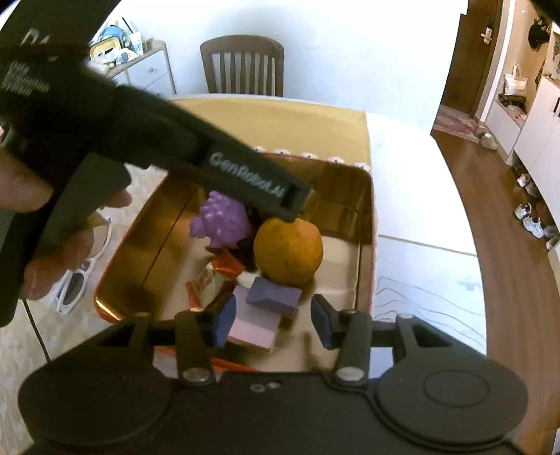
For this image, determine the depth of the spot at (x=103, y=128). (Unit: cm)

About 6.1 cm from the camera.

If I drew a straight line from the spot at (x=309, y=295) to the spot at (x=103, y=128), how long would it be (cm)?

Close to 19.1 cm.

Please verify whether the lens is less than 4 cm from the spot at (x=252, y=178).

No

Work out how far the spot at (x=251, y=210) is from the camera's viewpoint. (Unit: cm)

It's about 21.2 cm away.

